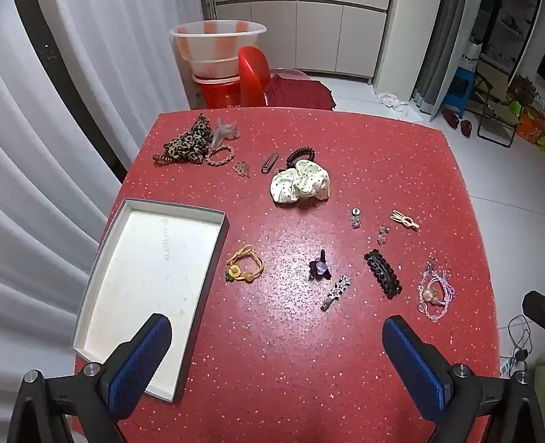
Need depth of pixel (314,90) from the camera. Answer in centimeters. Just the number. 101.9
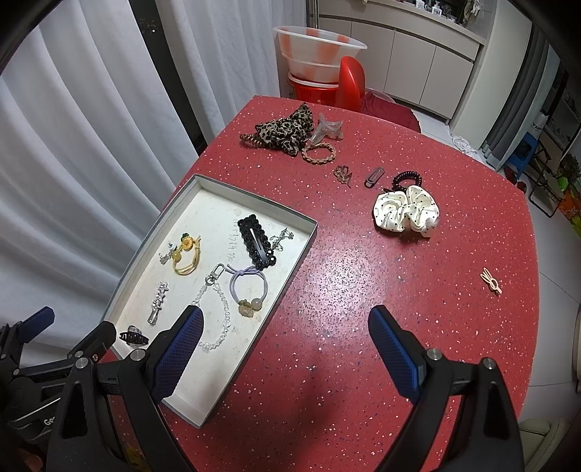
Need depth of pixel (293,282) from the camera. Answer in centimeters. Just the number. 27.5
